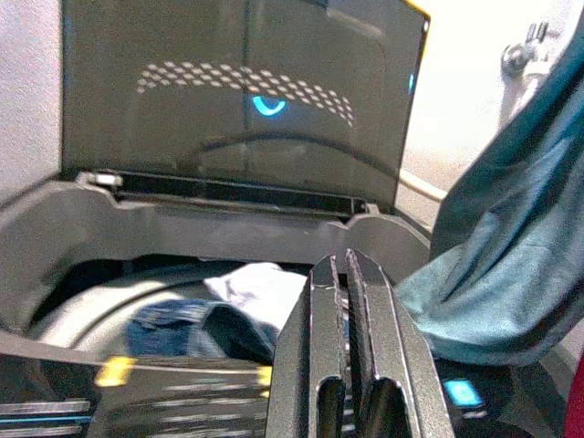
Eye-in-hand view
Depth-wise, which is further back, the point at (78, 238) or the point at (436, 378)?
The point at (78, 238).
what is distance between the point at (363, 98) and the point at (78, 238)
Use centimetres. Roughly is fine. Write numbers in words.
Thirty-eight centimetres.
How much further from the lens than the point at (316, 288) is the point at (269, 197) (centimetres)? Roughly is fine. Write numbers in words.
Forty centimetres.
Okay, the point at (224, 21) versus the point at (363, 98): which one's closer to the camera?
The point at (224, 21).
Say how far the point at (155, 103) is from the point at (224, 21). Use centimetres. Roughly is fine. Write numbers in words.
Twelve centimetres.
